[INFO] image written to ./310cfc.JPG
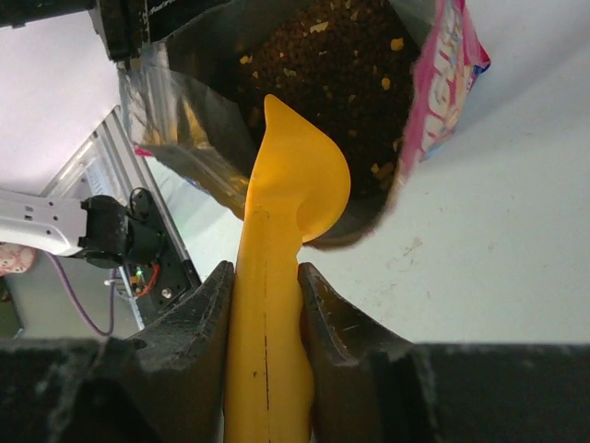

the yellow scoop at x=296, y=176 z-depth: 0.17 m
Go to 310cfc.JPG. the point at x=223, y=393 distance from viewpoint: 0.10 m
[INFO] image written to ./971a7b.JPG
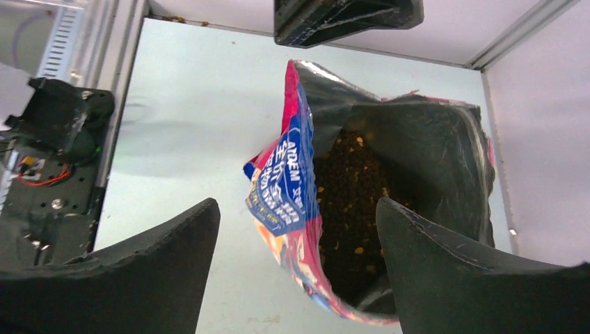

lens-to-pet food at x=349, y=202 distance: 0.38 m
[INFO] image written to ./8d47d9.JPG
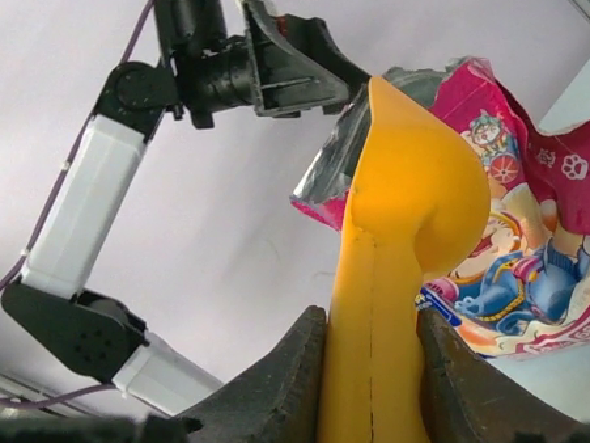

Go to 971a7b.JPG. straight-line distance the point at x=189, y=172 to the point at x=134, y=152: 0.09 m
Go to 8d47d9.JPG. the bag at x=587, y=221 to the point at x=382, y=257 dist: 0.35 m
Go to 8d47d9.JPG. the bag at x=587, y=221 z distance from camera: 0.42 m
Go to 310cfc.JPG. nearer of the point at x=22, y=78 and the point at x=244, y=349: The point at x=244, y=349
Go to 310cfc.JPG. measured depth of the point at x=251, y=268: 0.13 m
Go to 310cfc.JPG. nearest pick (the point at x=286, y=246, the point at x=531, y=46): The point at x=286, y=246
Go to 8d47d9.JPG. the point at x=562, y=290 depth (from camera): 0.42 m
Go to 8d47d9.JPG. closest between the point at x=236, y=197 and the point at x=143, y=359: The point at x=143, y=359
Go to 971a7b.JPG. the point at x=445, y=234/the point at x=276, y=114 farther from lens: The point at x=276, y=114
